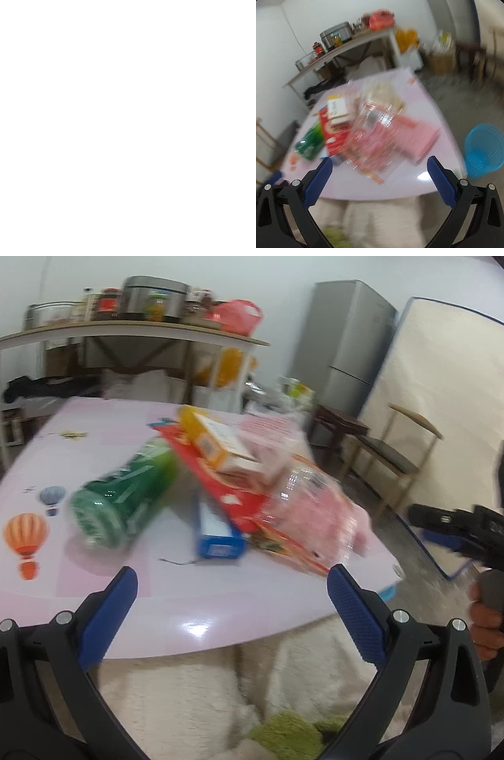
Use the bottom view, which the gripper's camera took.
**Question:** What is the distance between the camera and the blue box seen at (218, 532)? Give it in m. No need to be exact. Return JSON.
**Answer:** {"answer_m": 0.22}

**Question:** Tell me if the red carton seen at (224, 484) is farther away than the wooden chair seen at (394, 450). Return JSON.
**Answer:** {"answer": false}

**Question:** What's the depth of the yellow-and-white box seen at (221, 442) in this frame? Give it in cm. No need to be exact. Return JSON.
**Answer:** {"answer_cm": 27}

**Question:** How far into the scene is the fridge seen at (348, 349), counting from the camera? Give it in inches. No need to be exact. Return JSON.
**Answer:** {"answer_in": 58}

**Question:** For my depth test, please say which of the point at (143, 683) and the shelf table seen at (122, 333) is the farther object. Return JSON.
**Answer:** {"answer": "shelf table seen at (122, 333)"}

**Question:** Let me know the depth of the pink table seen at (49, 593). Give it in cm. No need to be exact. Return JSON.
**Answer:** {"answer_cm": 14}

